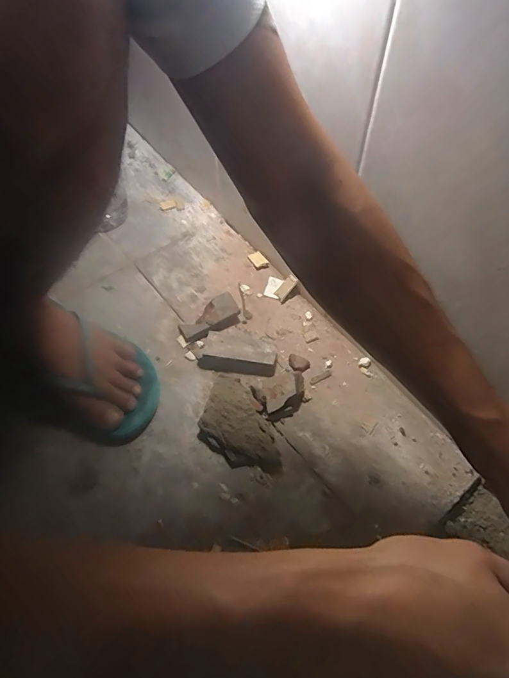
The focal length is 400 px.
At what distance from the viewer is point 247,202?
0.29m

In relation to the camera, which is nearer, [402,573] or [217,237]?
[402,573]

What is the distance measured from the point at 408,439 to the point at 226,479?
0.21 metres

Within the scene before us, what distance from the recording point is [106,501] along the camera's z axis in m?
0.41

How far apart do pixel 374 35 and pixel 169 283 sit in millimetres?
380

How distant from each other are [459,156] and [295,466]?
0.32 metres

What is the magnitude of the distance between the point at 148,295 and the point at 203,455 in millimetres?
244

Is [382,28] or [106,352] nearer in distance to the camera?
[382,28]

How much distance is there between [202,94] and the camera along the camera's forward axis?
24.8cm

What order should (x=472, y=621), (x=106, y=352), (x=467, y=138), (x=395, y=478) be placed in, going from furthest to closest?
(x=106, y=352)
(x=395, y=478)
(x=467, y=138)
(x=472, y=621)

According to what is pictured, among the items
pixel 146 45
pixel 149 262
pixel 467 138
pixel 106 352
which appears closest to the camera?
pixel 146 45

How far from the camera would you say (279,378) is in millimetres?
471

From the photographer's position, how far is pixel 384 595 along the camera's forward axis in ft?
0.60

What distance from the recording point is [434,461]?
439mm

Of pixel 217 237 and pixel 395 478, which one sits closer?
pixel 395 478

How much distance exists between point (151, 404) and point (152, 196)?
1.274 feet

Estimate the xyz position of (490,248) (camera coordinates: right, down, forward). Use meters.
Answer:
(0.176, -0.067, 0.301)

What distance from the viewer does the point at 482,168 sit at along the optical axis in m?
0.28

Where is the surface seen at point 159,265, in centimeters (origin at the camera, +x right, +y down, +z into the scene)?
(-14.1, -10.9, 59.9)

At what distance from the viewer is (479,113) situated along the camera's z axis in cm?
26.4

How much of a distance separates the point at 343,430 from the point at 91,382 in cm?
28.8

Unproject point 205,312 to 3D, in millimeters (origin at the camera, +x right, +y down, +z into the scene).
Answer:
(-64, -35, 531)

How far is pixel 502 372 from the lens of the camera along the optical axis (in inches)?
13.04
